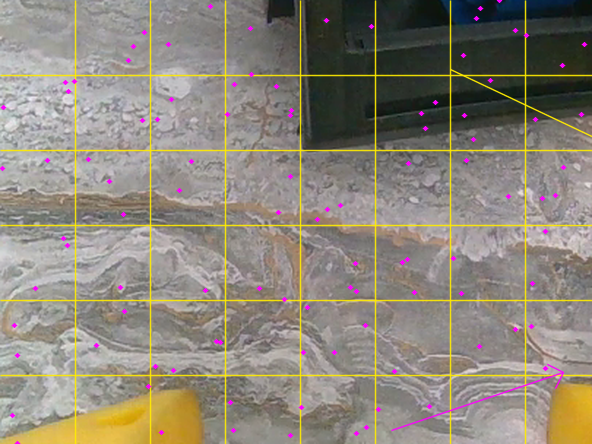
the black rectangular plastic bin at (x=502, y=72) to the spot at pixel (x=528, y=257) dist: 0.061 m
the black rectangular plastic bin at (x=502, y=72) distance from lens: 0.143 m
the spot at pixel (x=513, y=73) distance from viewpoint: 0.144 m
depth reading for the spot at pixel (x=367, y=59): 0.132 m
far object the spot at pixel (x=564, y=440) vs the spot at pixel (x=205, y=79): The spot at pixel (x=205, y=79)
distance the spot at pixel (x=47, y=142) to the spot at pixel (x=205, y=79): 0.047 m
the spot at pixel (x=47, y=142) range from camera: 0.167 m
